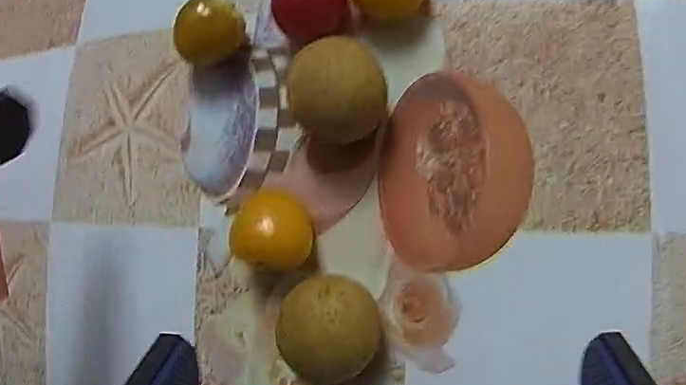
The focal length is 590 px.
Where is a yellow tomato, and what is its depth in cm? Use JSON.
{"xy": [272, 229], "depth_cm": 14.5}
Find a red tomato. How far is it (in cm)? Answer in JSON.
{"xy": [309, 2], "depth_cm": 15.1}
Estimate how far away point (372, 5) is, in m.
0.15
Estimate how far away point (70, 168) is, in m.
0.18
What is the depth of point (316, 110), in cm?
14.3
